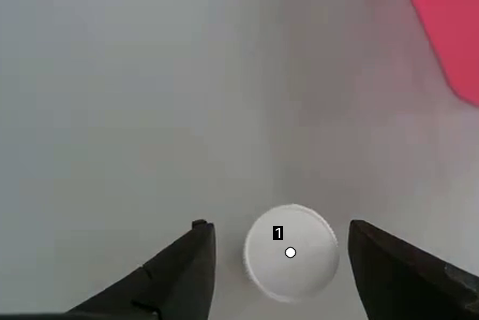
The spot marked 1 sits 0.10 m from the camera.
